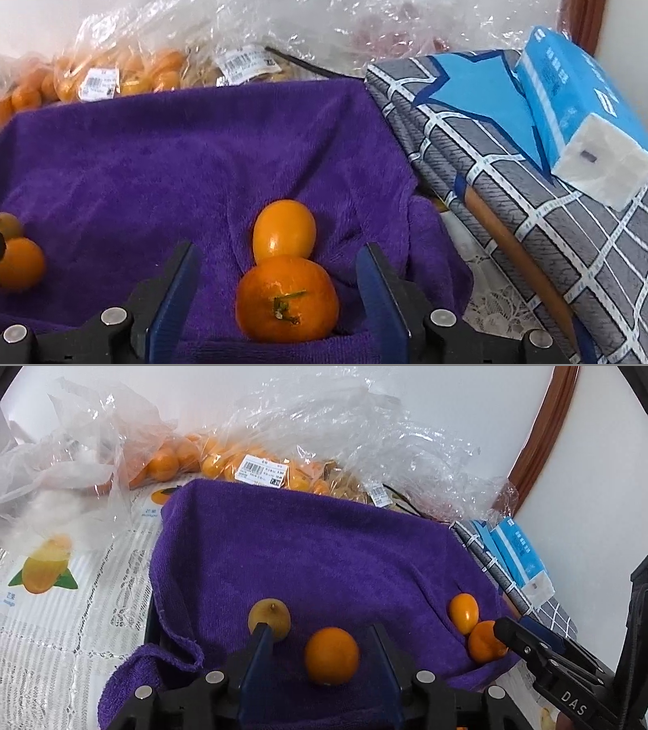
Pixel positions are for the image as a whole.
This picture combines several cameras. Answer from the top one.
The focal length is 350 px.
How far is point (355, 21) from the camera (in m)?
0.34
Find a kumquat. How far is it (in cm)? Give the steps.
Position in the image: (285, 229)
Opposite edges: (252, 233), (316, 227)
Span in the image = √((316 − 252)² + (233 − 227)²) = 64 px
True span ≈ 3.2 cm
Distance = focal length × true span ÷ span in the image = 350 × 3.2 ÷ 64 = 17.5 cm
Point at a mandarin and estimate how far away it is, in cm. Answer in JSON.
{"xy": [287, 299], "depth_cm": 12.3}
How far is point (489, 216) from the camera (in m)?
0.16
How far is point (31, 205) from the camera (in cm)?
22.1
